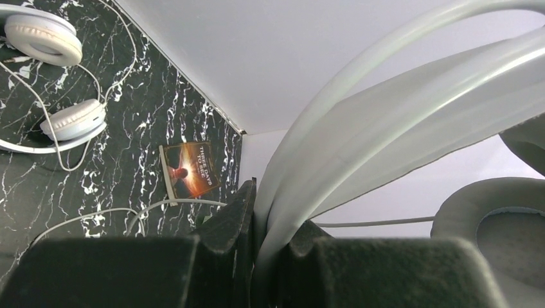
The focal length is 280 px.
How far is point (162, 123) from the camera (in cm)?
66.9
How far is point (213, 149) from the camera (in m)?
0.861
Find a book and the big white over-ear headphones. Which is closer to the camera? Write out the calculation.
Book: pixel (189, 173), depth ~ 72.5 cm
Big white over-ear headphones: pixel (40, 33), depth ~ 36.7 cm
Comparison: 36.7 < 72.5
Closer: big white over-ear headphones
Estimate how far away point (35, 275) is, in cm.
3.1
